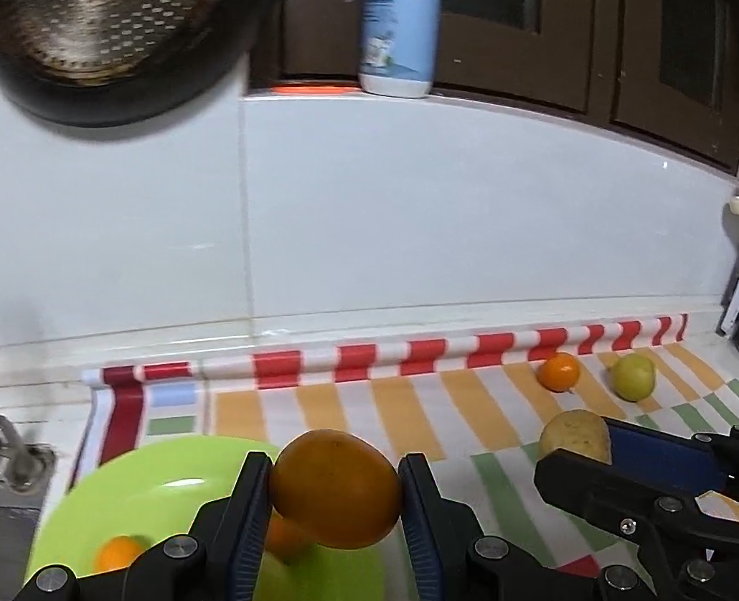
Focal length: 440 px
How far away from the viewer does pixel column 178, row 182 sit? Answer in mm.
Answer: 303 mm or so.
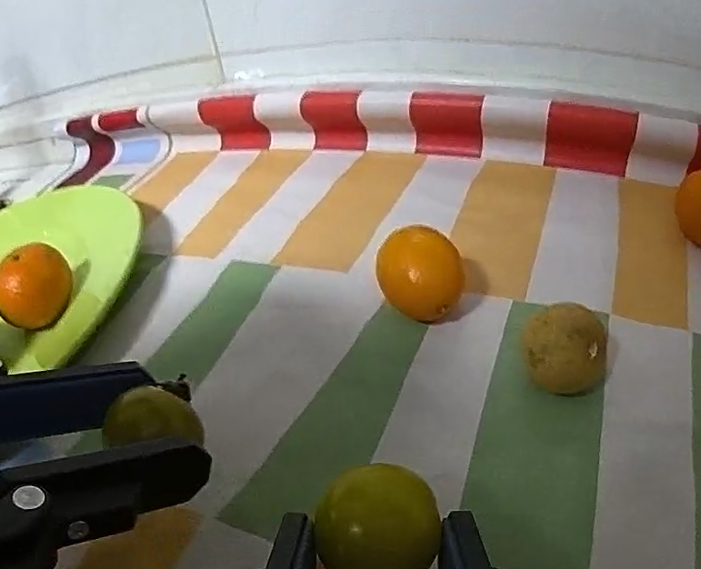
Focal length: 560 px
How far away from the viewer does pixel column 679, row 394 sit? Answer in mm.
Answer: 158 mm or so.
